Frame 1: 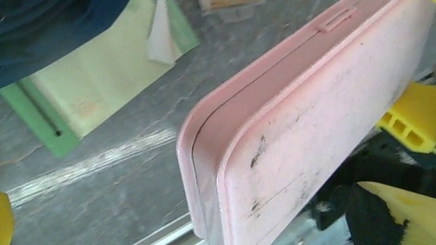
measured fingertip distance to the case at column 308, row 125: 76 mm
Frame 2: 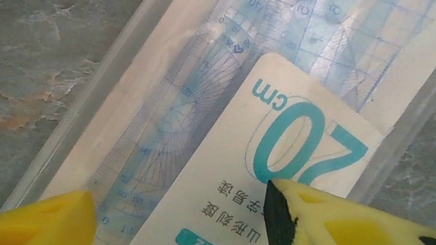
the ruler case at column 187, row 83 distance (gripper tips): 32 mm
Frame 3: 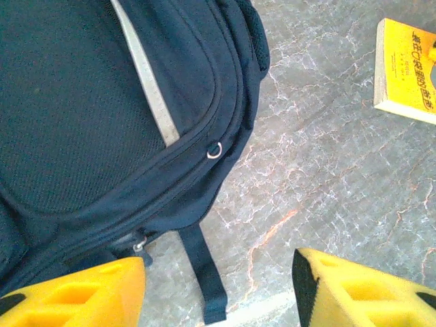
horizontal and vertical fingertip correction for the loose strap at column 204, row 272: 14 mm to the left and 164 mm down
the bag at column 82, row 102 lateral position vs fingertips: 104 mm to the left
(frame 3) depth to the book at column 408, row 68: 389 mm
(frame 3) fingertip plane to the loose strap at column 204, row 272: 145 mm
